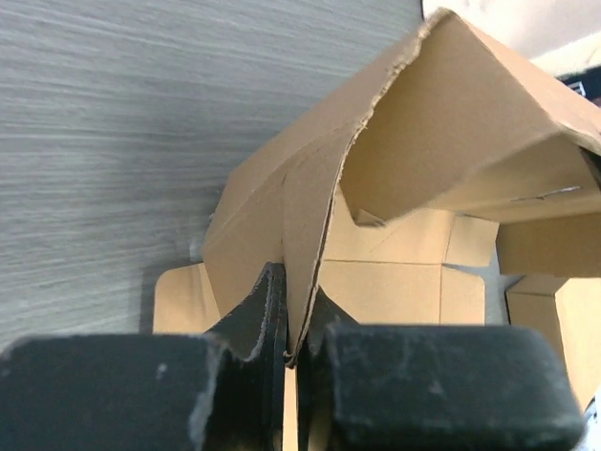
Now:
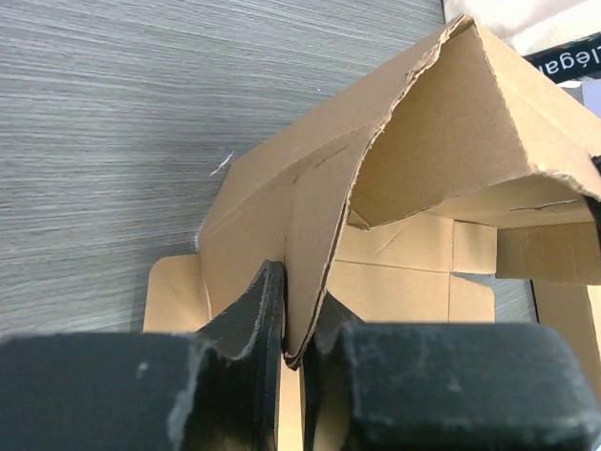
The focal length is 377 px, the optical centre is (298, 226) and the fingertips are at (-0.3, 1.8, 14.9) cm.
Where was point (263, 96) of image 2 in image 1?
[251, 106]
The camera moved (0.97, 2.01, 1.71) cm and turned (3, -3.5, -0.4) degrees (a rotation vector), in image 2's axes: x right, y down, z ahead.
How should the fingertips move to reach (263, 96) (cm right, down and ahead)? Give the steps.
In image 1: (251, 106)
Lens distortion: small
Without the rotation = (251, 106) rotated by (-3, 3.5, 0.4) degrees = (276, 128)
Parallax in y = 128 − 96 = 32 px
Pixels from centre = 128 − 226 = -98 px
Depth = (focal length × move down − pixels from centre × move ahead) ÷ parallax = (377 × 2.01 − (-98) × 1.71) ÷ 32 = (757.77 − (-167.58)) ÷ 32 = 925.35 ÷ 32 = 28.9 cm
Right of the camera = (x − centre x) × depth ÷ focal length = (263 − 298) × 28.9 ÷ 377 = -2.7 cm
Down from the camera = (y − centre y) × depth ÷ focal length = (96 − 226) × 28.9 ÷ 377 = -10.0 cm
From the fingertips = (right, down, depth) − fingertips = (-2.7, -10.0, 28.9) − (-0.3, 1.8, 14.9) = (-2.4, -11.8, 14.0) cm
If I closed now, would that point be between the fingertips? no
